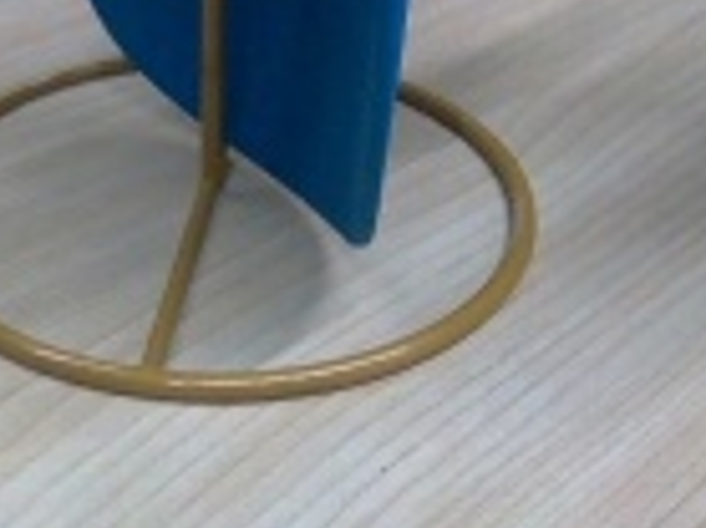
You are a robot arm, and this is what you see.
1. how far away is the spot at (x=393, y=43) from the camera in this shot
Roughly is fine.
21 cm or so.
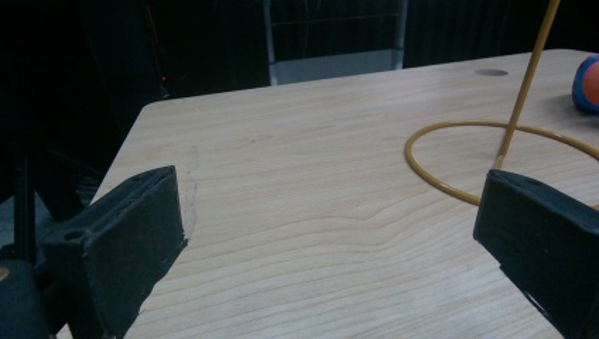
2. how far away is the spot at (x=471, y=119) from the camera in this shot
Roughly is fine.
35 cm or so.
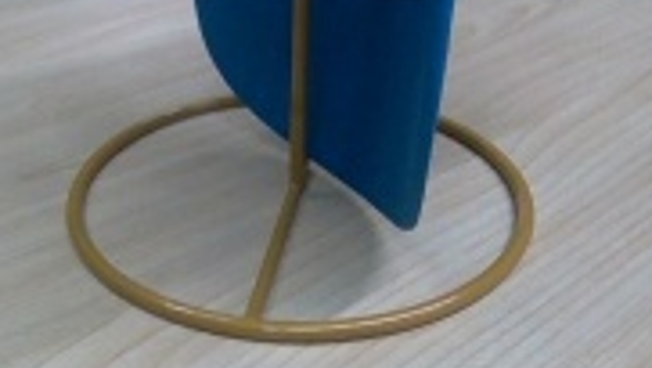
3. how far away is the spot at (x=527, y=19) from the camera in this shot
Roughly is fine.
45 cm or so.
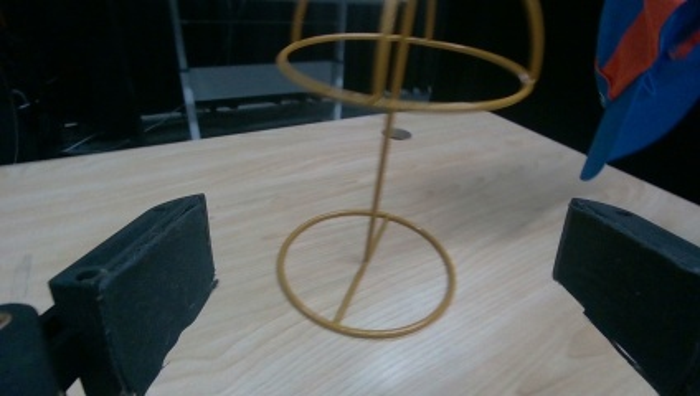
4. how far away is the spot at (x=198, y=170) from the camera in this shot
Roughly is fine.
46 cm or so.
